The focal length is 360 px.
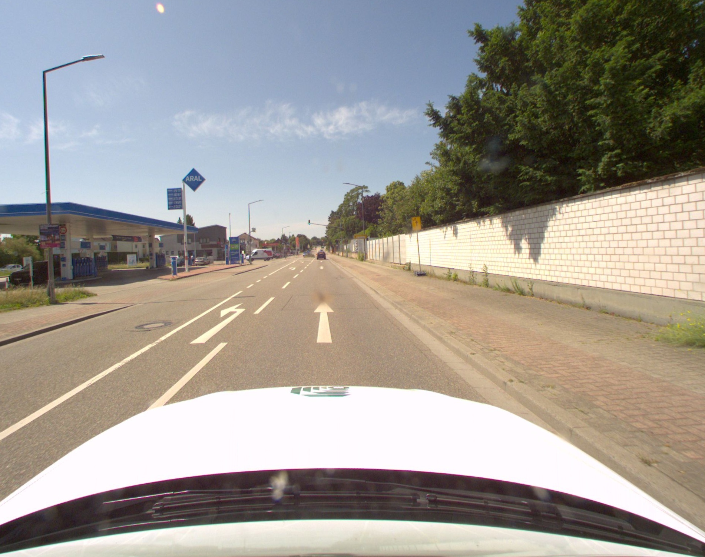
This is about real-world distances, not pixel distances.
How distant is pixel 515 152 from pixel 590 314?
4.15m

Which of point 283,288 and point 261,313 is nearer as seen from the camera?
point 261,313

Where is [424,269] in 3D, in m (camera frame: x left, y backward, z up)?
(-3.55, -18.85, 0.50)

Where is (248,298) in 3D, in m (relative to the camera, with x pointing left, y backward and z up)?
(3.51, -11.80, -0.66)

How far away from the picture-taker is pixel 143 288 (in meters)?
18.2

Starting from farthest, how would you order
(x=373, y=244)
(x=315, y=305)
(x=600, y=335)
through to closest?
(x=373, y=244) > (x=315, y=305) > (x=600, y=335)

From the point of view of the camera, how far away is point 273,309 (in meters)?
9.29

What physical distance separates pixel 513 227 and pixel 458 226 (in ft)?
12.5

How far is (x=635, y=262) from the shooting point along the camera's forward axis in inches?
260

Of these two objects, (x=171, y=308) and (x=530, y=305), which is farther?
(x=171, y=308)

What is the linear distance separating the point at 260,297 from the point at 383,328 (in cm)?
617

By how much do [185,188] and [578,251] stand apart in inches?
1186

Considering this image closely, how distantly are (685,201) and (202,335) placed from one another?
25.9 ft

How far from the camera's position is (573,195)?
7852 millimetres

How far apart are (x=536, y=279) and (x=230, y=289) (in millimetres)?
11639

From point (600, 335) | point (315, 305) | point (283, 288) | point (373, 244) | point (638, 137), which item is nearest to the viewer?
point (600, 335)

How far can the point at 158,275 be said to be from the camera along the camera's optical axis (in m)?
29.0

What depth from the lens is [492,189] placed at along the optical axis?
1184 cm

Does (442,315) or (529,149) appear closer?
(442,315)

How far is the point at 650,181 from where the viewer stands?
614cm

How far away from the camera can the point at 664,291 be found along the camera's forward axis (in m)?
6.12

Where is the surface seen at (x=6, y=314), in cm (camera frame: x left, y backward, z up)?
(1043, -988, -108)

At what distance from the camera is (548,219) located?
8.76 metres
